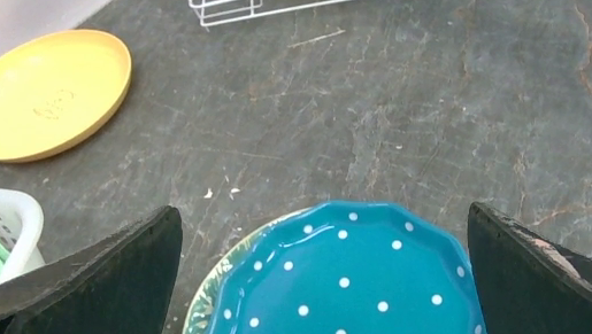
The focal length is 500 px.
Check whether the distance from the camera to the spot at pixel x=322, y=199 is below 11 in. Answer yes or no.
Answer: No.
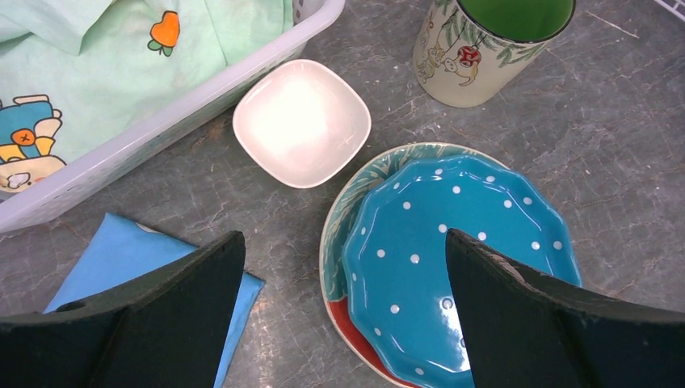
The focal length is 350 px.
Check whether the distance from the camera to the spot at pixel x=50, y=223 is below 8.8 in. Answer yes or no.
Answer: No.
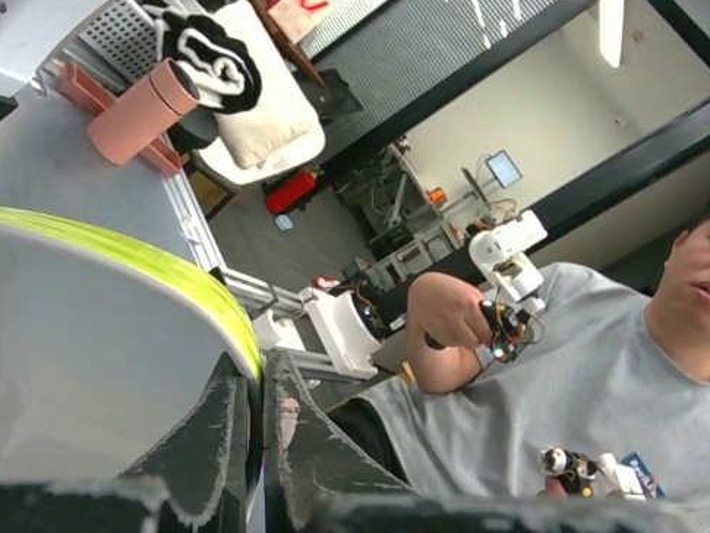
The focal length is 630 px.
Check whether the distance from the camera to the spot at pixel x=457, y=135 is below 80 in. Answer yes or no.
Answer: No.
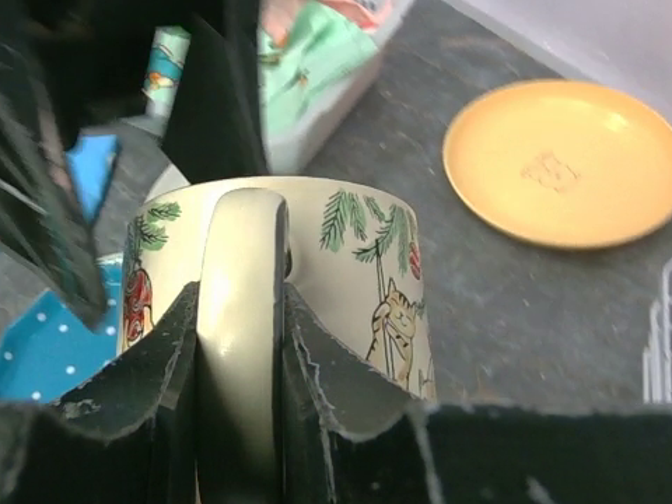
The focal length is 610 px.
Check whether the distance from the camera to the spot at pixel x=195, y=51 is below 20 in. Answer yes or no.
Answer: Yes.
